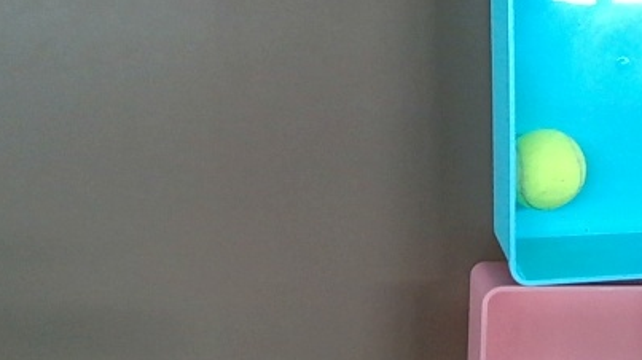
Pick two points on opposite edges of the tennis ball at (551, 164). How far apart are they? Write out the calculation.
Real size ≈ 6.4 cm
Edges: (551, 129), (551, 209)
Apparent size = 209 − 129 = 80 px
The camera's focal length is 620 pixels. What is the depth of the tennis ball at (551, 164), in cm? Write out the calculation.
Distance from the camera = focal length × real size / apparent size = 620 × 6.4 / 80 = 49.6 cm
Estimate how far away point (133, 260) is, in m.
0.555
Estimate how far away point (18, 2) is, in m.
0.519
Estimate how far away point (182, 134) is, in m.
0.535
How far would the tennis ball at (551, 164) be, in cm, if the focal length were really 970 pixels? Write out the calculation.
Distance from the camera = focal length × real size / apparent size = 970 × 6.4 / 80 = 77.6 cm
